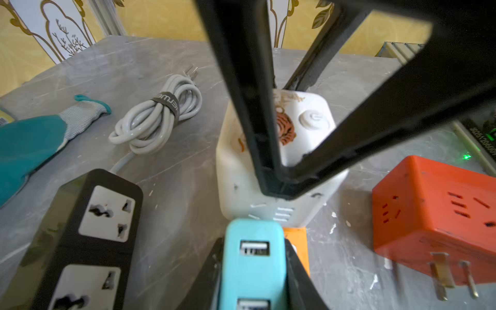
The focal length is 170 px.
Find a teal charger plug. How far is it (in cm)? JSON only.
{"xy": [254, 262], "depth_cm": 7.2}
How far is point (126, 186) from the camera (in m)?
0.15
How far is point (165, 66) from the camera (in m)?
0.35
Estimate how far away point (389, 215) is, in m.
0.14
